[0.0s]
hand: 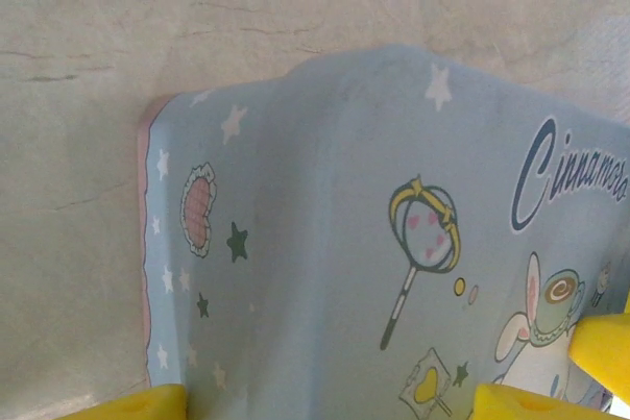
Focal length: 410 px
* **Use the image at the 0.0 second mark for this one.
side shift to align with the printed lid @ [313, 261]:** 0.3 centimeters to the left
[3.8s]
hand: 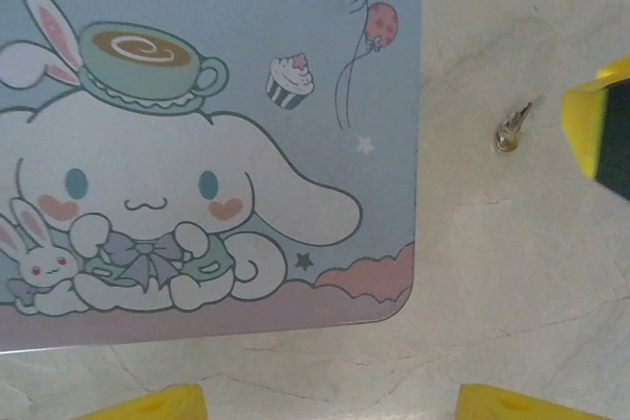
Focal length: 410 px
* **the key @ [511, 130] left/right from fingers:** 10.3 centimeters to the right
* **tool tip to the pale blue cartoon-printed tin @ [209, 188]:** 7.0 centimeters
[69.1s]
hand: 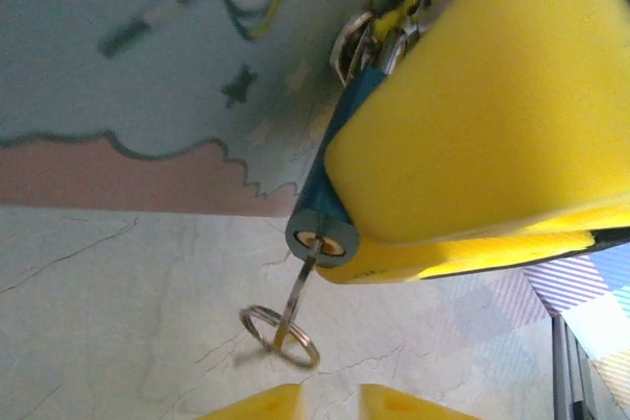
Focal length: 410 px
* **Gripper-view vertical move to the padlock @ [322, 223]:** up
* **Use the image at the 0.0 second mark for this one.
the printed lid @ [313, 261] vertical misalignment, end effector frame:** 4.4 centimeters up
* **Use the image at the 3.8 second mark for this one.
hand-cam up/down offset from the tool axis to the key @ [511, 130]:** 3.3 centimeters up
